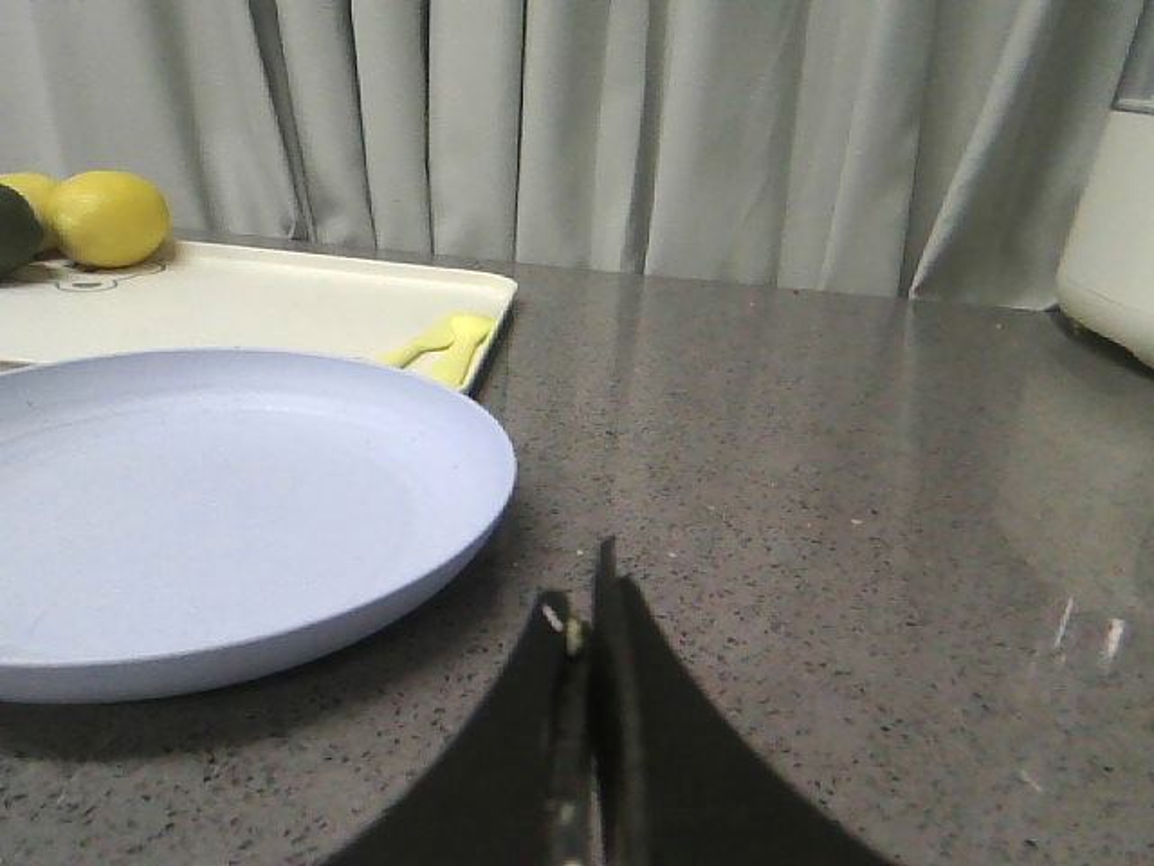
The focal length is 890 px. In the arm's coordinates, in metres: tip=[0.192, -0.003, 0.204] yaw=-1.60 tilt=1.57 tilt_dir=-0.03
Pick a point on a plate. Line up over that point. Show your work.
Plate: at (215, 506)
Spot straight below the gripper: below the picture
Error right in the picture ≈ -0.134 m
Error up in the picture ≈ 0.202 m
Picture right, in the arm's axes = (cos(yaw), sin(yaw)) = (cos(-1.60), sin(-1.60)) = (-0.029, -1.000)
Picture up, in the arm's axes = (-sin(yaw), cos(yaw)) = (1.000, -0.029)
Move = error right * picture right + error up * picture up = -0.134 * (-0.029, -1.000) + 0.202 * (1.000, -0.029) = (0.206, 0.128) m
Goal = tip + move = (0.192, -0.003) + (0.206, 0.128) = (0.398, 0.125) m
Distance to move = sqrt(0.206^2 + 0.128^2) = 0.243 m
Lined up already (within 0.02 m)? 0.243 >= 0.02, so no
